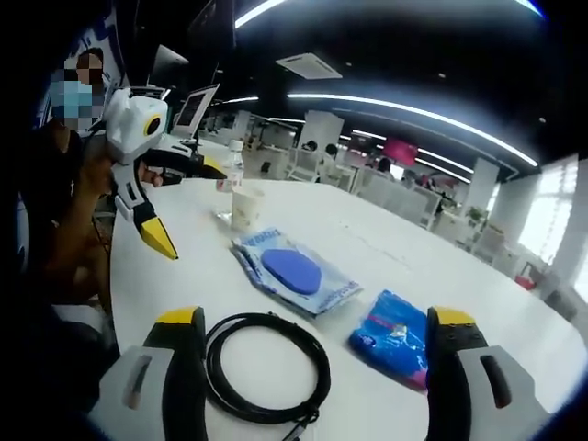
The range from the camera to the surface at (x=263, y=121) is 15 feet.
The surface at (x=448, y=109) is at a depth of 8 feet.
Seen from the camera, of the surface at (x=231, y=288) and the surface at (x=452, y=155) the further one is the surface at (x=452, y=155).
